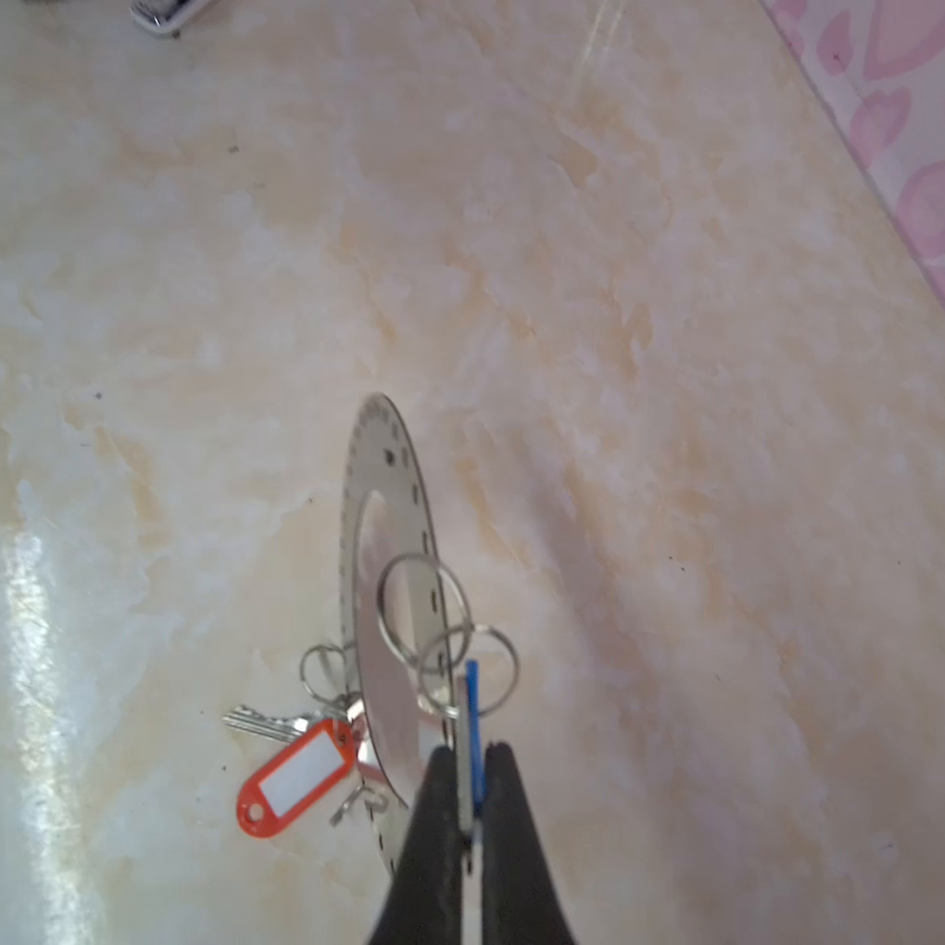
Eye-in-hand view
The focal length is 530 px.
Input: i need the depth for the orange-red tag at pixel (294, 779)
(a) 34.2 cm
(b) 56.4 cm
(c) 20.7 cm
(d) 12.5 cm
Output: c
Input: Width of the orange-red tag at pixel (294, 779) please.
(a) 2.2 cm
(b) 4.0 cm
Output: a
